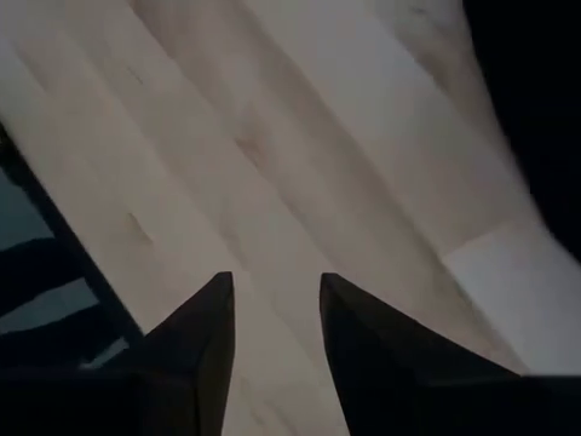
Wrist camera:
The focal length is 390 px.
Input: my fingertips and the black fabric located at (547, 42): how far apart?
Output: 5.9 in
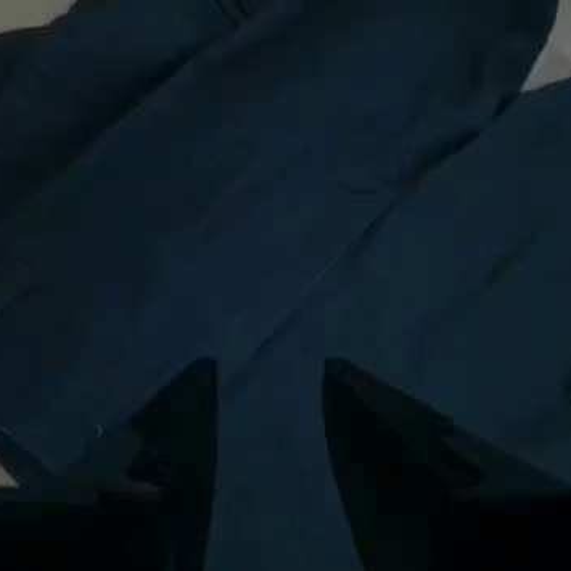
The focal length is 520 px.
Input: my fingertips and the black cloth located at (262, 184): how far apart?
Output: 7.4 in
